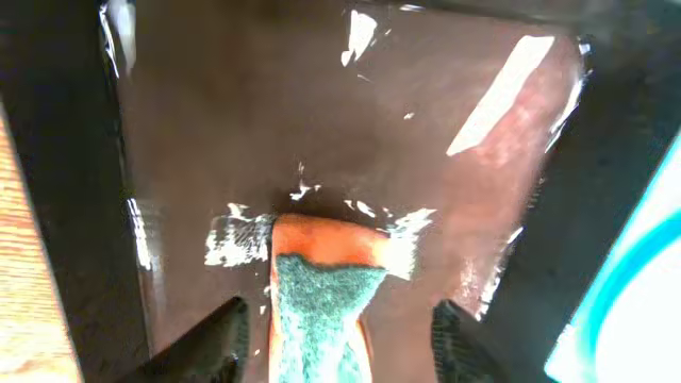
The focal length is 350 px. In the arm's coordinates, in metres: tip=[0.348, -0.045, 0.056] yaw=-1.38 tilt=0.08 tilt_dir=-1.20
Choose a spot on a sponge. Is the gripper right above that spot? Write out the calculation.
Sponge: at (325, 287)
Where the gripper would land: (330, 229)
Offset right in the picture ≈ -0.003 m
Offset up in the picture ≈ -0.017 m
Picture right, in the arm's axes = (cos(yaw), sin(yaw)) = (cos(-1.38), sin(-1.38)) = (0.190, -0.982)
Picture up, in the arm's axes = (-sin(yaw), cos(yaw)) = (0.982, 0.190)
Move = offset right × picture right + offset up × picture up = -0.003 × (0.190, -0.982) + (-0.017) × (0.982, 0.190) = (-0.017, 0.000) m
Goal = tip + move = (0.348, -0.045) + (-0.017, 0.000) = (0.331, -0.045) m
Distance to move = √((-0.017)² + 0.000²) = 0.017 m
Lined up (within 0.02 m)? 0.017 < 0.02, so yes
